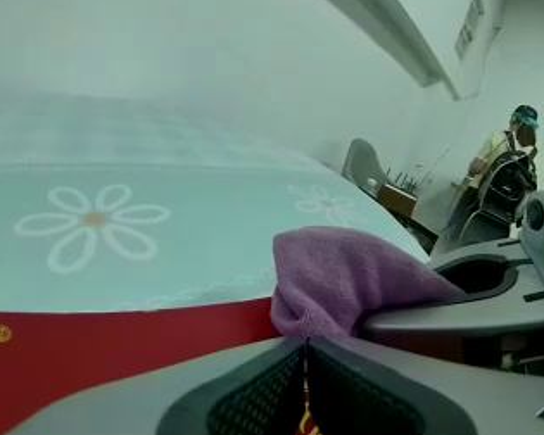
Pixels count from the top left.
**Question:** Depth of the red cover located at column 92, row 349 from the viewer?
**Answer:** ~0.106 m.

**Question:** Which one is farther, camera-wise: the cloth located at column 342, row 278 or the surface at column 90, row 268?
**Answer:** The surface at column 90, row 268.

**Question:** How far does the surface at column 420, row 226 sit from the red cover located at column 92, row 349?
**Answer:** ~2.801 m.

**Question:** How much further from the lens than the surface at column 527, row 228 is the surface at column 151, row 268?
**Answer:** ~0.107 m.

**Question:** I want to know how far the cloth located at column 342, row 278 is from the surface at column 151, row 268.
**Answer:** ~0.169 m.

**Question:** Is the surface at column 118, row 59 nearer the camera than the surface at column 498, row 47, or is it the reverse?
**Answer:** The surface at column 118, row 59.

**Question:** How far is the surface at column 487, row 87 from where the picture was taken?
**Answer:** ~1.809 m.

